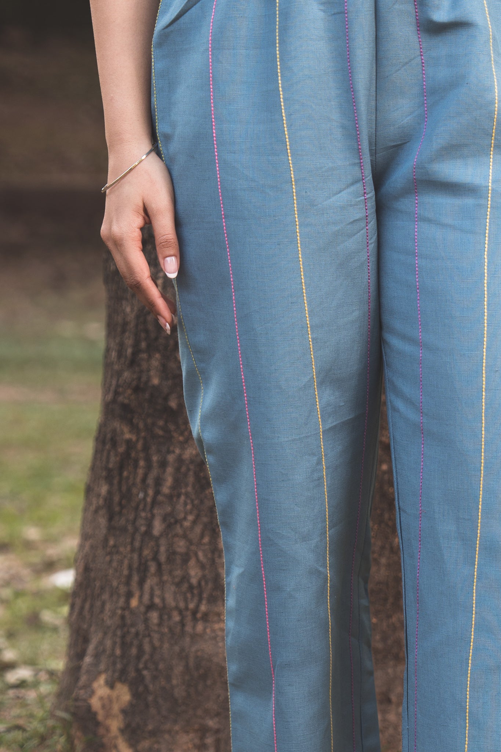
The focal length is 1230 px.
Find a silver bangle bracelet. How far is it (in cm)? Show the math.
Location: (127, 170)
Endpoints: (101, 192), (157, 142)
Size in pixels = √((157 − 101)² + (192 − 142)²) = 75 px
Physical size ≈ 6.6 cm
Depth = focal length × physical size ÷ size in pixels = 1230 × 6.6 ÷ 75 = 108.2 cm
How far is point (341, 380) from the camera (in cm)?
105.5
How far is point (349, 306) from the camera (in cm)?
104.1
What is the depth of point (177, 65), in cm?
103.8
